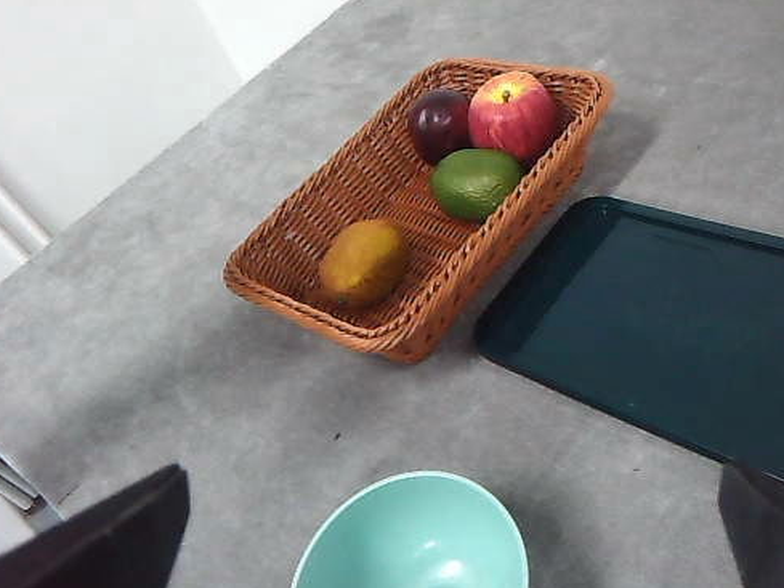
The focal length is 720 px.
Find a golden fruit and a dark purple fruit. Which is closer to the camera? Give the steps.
Golden fruit: at (361, 261), depth ≈ 51.0 cm
Dark purple fruit: at (441, 124), depth ≈ 57.4 cm
Comparison: 51.0 < 57.4
Closer to the camera: golden fruit
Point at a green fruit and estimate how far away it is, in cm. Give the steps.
Location: (475, 181)
Edge pixels: (444, 211), (498, 151)
Span in pixels = sqrt((498 - 444)^2 + (211 - 151)^2) = 81 px
True span ≈ 5.9 cm
Depth = focal length * true span / span in pixels = 720 * 5.9 / 81 = 52.4 cm
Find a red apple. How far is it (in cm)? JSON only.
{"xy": [513, 114], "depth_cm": 53.6}
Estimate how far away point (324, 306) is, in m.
0.554
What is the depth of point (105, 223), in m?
0.766
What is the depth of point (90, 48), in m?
1.349
